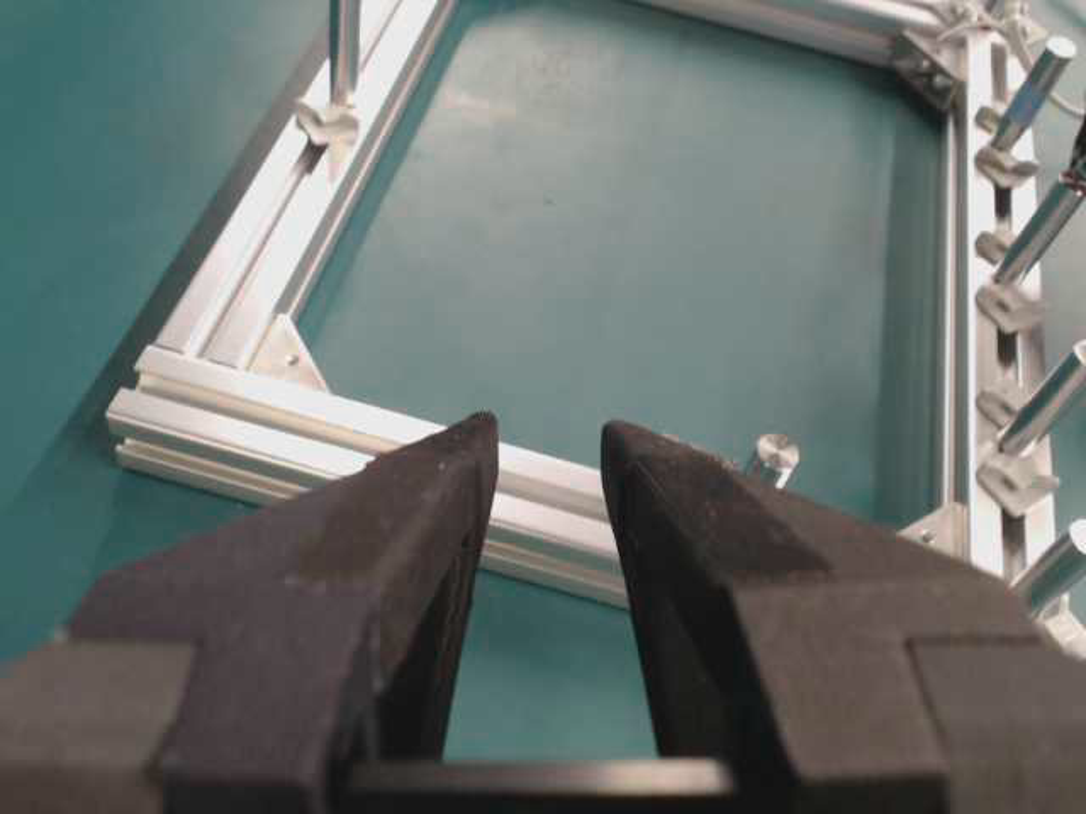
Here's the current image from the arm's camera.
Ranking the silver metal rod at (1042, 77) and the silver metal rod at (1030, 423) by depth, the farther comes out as the silver metal rod at (1042, 77).
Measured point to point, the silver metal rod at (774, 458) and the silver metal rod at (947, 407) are 140 mm apart.
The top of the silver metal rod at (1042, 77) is 83 mm above the table.
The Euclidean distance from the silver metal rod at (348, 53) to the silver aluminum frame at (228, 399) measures 152 mm.
